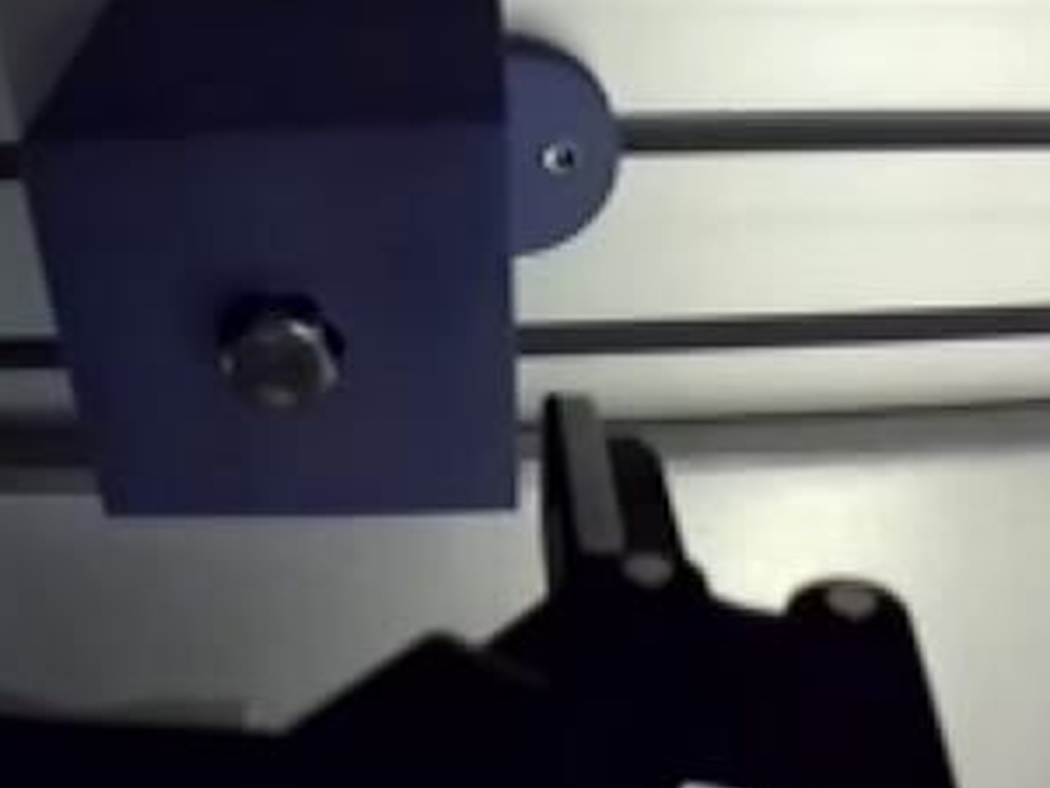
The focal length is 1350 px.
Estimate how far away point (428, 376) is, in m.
0.216
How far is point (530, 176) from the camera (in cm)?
26.1
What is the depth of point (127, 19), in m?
0.239
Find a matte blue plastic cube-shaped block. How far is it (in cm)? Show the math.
Position in the image: (264, 145)
Edges: (42, 254), (504, 237)
Span in pixels = sqrt((504 - 42)^2 + (254 - 237)^2) = 462 px
Actual span ≈ 7.2 cm
Distance from the camera = focal length * actual span / span in pixels = 1350 * 7.2 / 462 = 21.0 cm
